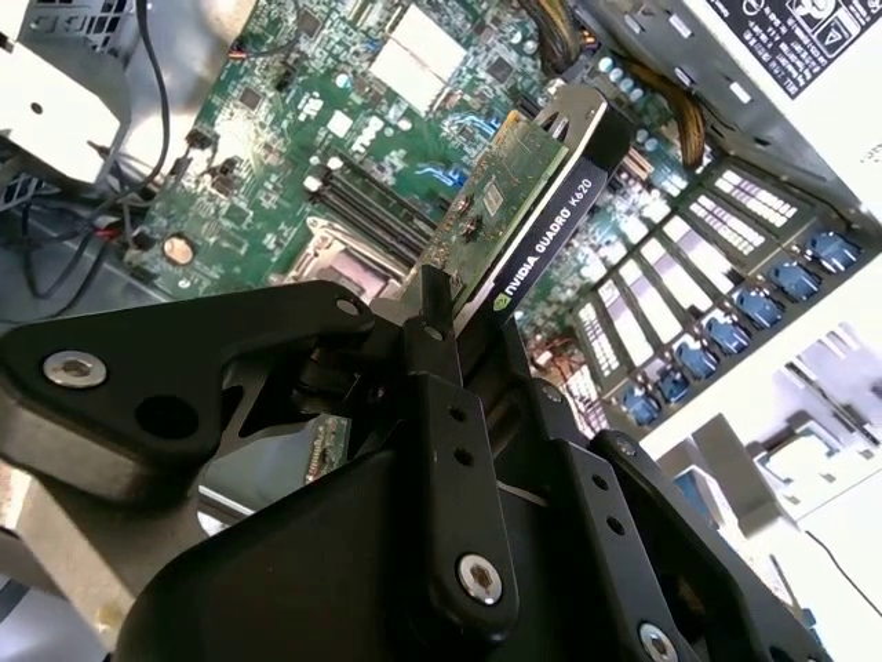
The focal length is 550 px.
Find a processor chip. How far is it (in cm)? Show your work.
Pixel: (421, 55)
Opposite edges: (395, 91), (441, 27)
Apparent span = sqrt((441 - 395)**2 + (91 - 27)**2) = 79 px
Actual span ~ 4.5 cm
Distance = focal length * actual span / apparent span = 550 * 4.5 / 79 = 31.3 cm
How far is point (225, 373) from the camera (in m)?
0.082
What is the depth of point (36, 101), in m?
0.269
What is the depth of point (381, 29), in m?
0.321
